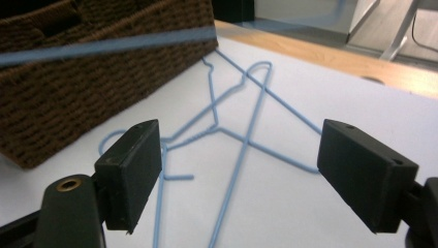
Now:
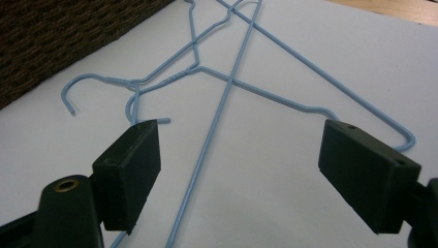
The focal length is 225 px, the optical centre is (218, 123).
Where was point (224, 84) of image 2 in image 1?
[240, 144]
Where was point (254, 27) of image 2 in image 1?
[266, 91]
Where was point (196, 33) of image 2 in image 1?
[215, 96]
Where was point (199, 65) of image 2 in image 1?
[218, 126]
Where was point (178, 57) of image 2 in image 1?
[199, 117]
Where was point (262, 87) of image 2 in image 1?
[274, 148]
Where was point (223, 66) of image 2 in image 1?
[239, 127]
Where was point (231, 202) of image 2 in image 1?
out of view
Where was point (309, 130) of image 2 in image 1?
[316, 191]
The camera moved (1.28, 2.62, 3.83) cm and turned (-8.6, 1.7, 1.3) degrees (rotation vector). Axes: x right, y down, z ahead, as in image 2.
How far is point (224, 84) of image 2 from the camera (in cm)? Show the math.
In image 1: (240, 144)
Lens distortion: small
Without the rotation = (240, 144) rotated by (8.6, -1.7, -1.3) degrees = (233, 110)
Disparity in y = 110 - 84 = 26 px
Pixels from centre = 110 - 123 = -13 px
Depth = (focal length * move down - pixels from centre * move ahead) / disparity = (225 * 2.62 - (-13) * 3.83) / 26 = (589.5 - (-49.79)) / 26 = 639.29 / 26 = 24.6 cm
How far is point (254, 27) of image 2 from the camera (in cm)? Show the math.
In image 1: (266, 91)
Lens distortion: small
Without the rotation = (266, 91) rotated by (8.6, -1.7, -1.3) degrees = (259, 55)
Disparity in y = 55 - 27 = 28 px
Pixels from centre = 55 - 123 = -68 px
Depth = (focal length * move down - pixels from centre * move ahead) / disparity = (225 * 2.62 - (-68) * 3.83) / 28 = (589.5 - (-260.44)) / 28 = 849.94 / 28 = 30.4 cm
